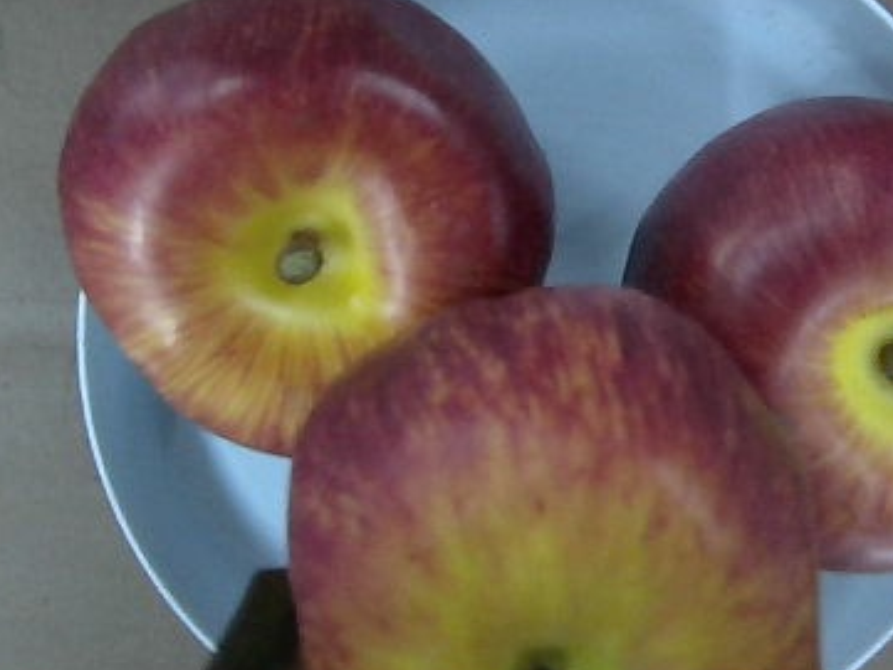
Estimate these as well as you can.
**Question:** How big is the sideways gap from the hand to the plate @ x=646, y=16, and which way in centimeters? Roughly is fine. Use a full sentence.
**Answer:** Measured sideways from the fingers, the position of the plate is 1 cm right.

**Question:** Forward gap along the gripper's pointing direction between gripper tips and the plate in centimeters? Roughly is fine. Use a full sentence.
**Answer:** The remaining forward travel before the fingers are even with the plate is 8 cm.

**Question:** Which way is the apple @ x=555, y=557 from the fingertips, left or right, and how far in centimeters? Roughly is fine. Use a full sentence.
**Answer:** Measured sideways from the fingers, the position of the apple @ x=555, y=557 is 1 cm left.

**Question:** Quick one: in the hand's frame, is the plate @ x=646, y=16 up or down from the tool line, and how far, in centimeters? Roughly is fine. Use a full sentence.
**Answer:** The up/down move of the end effector in its own frame that lines it up with the plate @ x=646, y=16 is 9 cm up.

